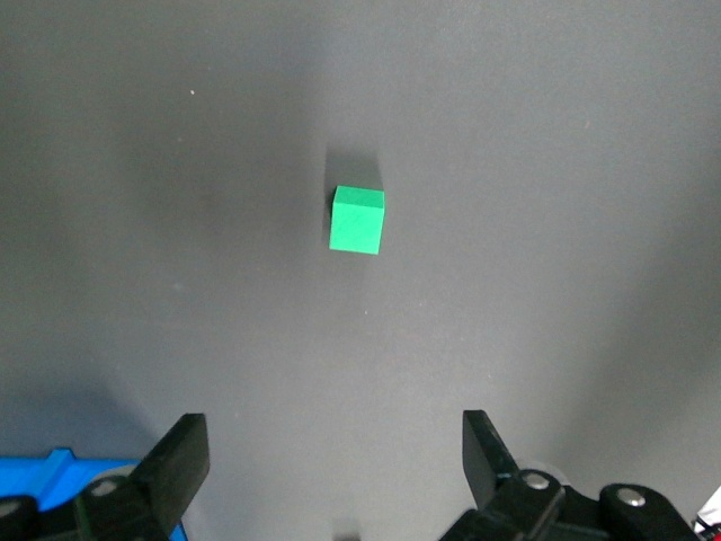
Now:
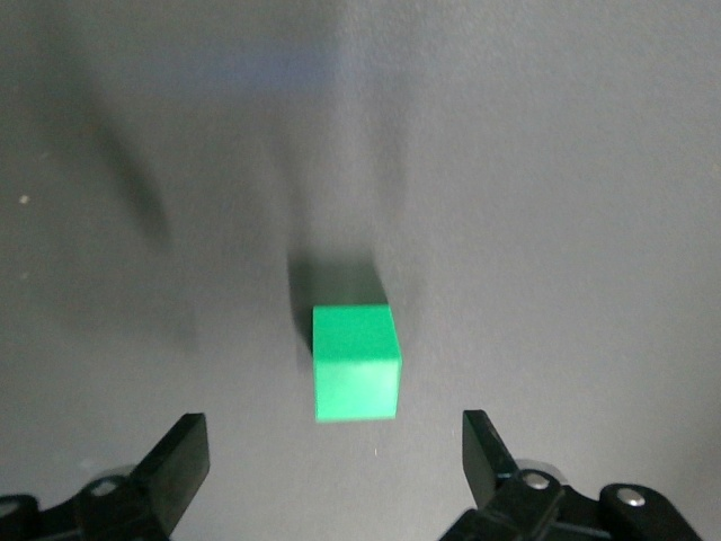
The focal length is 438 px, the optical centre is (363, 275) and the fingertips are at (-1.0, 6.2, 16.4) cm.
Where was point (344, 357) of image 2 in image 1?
[352, 203]
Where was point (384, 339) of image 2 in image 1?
[376, 200]
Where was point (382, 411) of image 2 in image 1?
[369, 249]
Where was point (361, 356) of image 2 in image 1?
[361, 204]
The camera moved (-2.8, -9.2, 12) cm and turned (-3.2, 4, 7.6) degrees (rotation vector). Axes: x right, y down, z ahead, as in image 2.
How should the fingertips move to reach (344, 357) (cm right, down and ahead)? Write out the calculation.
Match in image 1: (352, 203)
Lens distortion: small
Corrected for the turn = (352, 203) rotated by (3.2, -4, -7.6) degrees = (310, 181)
Parallax in y = 181 - 357 = -176 px
Pixels from centre = 181 - 275 = -94 px
Depth = (focal length * move down - pixels from centre * move ahead) / parallax = (438 * (-9.2) - (-94) * 12) / (-176) = (-4029.6 - (-1128)) / (-176) = -2901.6 / (-176) = 16.5 cm
Right of the camera = (x - centre x) * depth / focal length = (344 - 363) * 16.5 / 438 = -0.7 cm
Down from the camera = (y - centre y) * depth / focal length = (357 - 275) * 16.5 / 438 = 3.1 cm
From the fingertips = (right, down, depth) - fingertips = (-0.7, 3.1, 16.5) - (-1.0, 6.2, 16.4) = (0.3, -3.1, 0.1) cm
Would closing now pinch that exact spot? no
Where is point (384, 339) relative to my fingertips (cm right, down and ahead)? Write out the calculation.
Match in image 1: (376, 200)
Lens distortion: small
Corrected for the turn = (376, 200) rotated by (3.2, -4, -7.6) degrees = (334, 175)
Parallax in y = 175 - 339 = -164 px
Pixels from centre = 175 - 275 = -100 px
Depth = (focal length * move down - pixels from centre * move ahead) / parallax = (438 * (-9.2) - (-100) * 12) / (-164) = (-4029.6 - (-1200)) / (-164) = -2829.6 / (-164) = 17.3 cm
Right of the camera = (x - centre x) * depth / focal length = (384 - 363) * 17.3 / 438 = 0.8 cm
Down from the camera = (y - centre y) * depth / focal length = (339 - 275) * 17.3 / 438 = 2.5 cm
From the fingertips = (right, down, depth) - fingertips = (0.8, 2.5, 17.3) - (-1.0, 6.2, 16.4) = (1.8, -3.7, 0.9) cm
Would closing now pinch that exact spot? no
